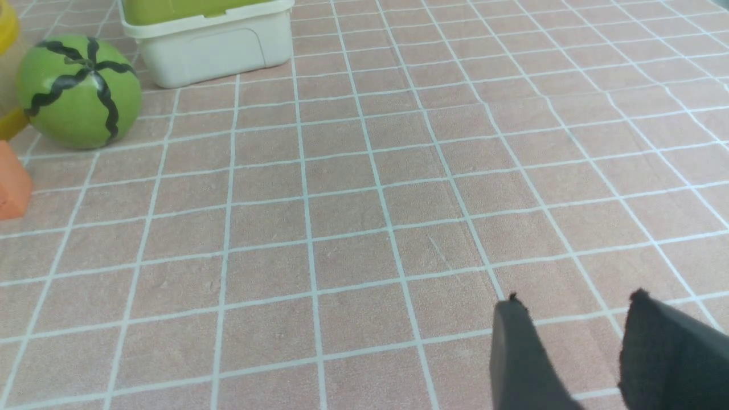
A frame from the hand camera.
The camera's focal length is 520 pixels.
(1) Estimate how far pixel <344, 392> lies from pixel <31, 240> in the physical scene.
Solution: roughly 0.223 metres
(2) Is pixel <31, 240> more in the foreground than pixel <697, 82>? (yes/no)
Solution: yes
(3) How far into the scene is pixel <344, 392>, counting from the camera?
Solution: roughly 0.227 metres
